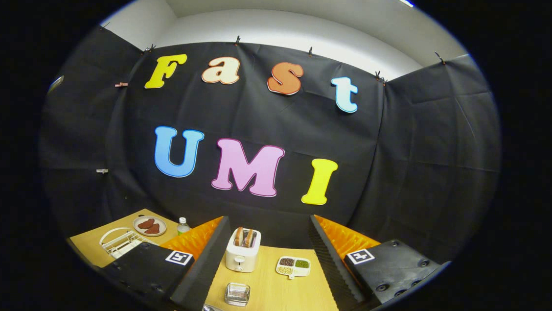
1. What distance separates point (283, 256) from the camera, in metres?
Roughly 0.611 metres
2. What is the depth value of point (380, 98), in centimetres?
Roughly 88.0 centimetres
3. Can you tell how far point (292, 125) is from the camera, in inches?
Roughly 32.3 inches
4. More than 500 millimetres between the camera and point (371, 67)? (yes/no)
Yes
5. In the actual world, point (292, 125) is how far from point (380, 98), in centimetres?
Roughly 71.0 centimetres
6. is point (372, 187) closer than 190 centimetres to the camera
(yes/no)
Yes
